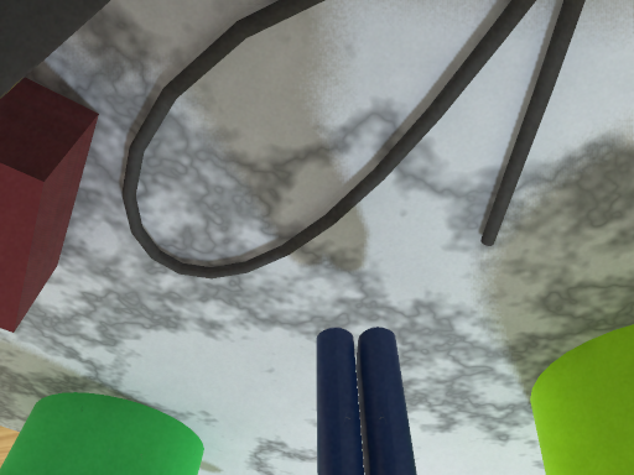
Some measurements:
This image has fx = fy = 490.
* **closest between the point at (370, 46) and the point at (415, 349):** the point at (370, 46)
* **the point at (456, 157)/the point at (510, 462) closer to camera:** the point at (456, 157)
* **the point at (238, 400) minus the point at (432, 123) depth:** 9.7 cm
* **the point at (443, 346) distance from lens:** 15.1 cm
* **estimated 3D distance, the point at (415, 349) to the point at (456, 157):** 7.3 cm
